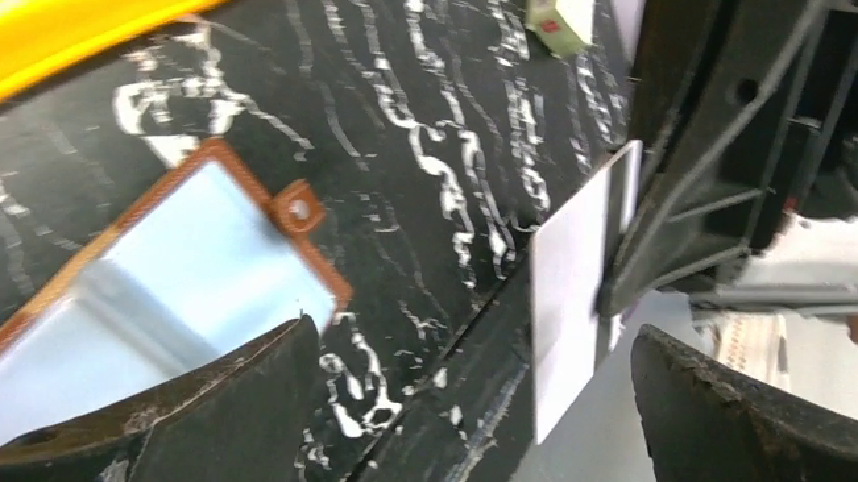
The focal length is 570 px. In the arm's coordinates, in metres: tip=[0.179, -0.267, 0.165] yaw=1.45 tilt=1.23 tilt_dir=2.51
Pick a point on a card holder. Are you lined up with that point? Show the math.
Card holder: pixel (203, 269)
Spot straight below the gripper: (193, 321)
Gap right in the image ≈ 0.002 m
Gap up in the image ≈ 0.021 m
Image right, in the arm's axes = (cos(yaw), sin(yaw)) = (cos(1.45), sin(1.45)) = (0.121, 0.993)
Image up, in the arm's axes = (-sin(yaw), cos(yaw)) = (-0.993, 0.121)
Move = gap right × image right + gap up × image up = 0.002 × (0.121, 0.993) + 0.021 × (-0.993, 0.121) = (-0.021, 0.005) m
Target = tip + move = (0.179, -0.267) + (-0.021, 0.005) = (0.158, -0.262) m
Distance to move = √((-0.021)² + 0.005²) = 0.022 m
Lined up (within 0.02 m)? 0.022 ≥ 0.02, so no
